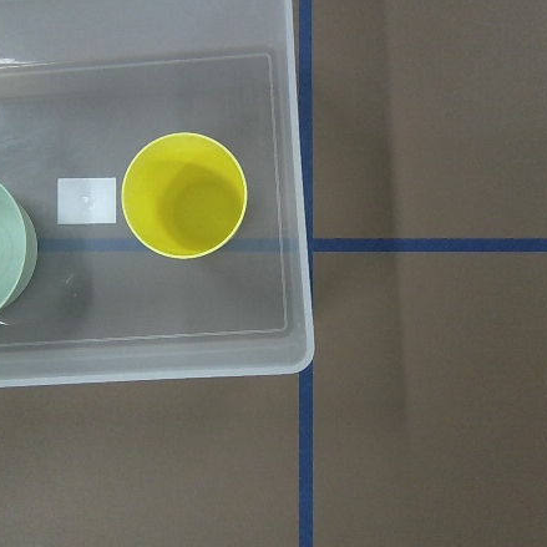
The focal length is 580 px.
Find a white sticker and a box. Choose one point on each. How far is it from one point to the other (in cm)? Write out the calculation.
White sticker: pixel (86, 202), depth ≈ 43.7 cm
Box: pixel (295, 146), depth ≈ 33.5 cm
Gap across the image ≈ 15.4 cm
Depth gap = 43.7 − 33.5 = 10.2 cm
Straight-line distance = √(gap across the image² + depth gap²) = √(15.4² + 10.2²) = 18.5 cm
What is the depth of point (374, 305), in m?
0.423
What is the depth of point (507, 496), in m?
0.413
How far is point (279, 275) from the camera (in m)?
0.428
